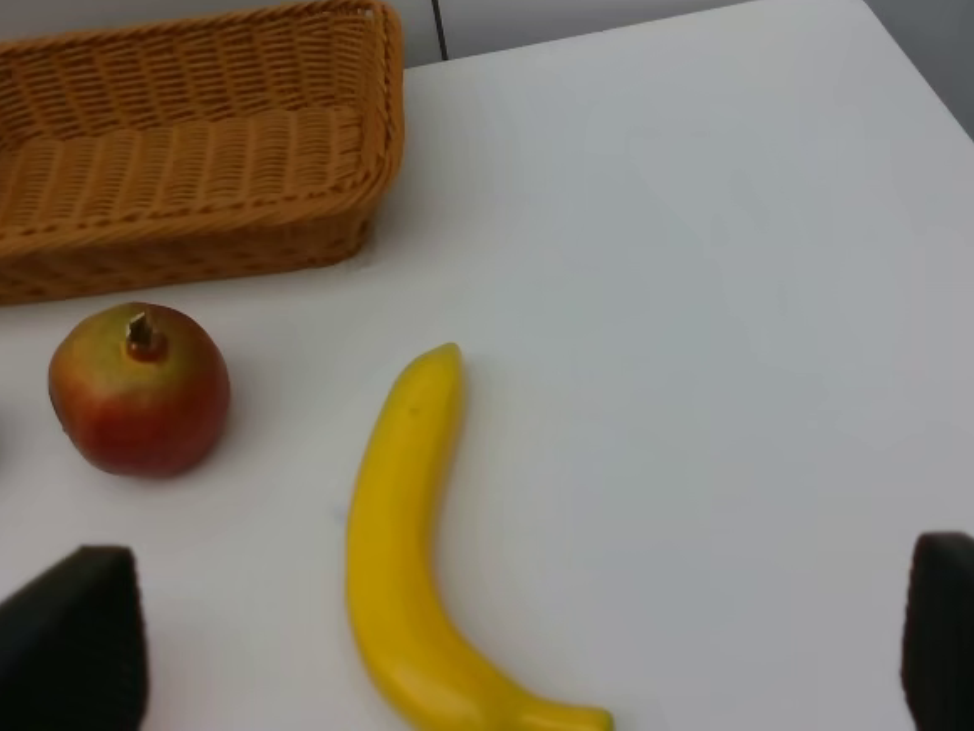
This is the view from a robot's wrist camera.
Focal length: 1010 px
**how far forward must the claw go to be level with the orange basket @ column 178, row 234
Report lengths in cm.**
Roughly 36.3 cm.

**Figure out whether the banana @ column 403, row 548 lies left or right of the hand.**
From what I can see, left.

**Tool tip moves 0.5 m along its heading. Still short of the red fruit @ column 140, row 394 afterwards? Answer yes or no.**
No

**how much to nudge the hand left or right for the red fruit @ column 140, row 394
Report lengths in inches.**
5.7 in left, approximately.

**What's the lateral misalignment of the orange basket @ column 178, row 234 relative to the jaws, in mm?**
Probably 151 mm left.

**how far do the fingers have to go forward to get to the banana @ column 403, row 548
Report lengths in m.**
Still 0.233 m.

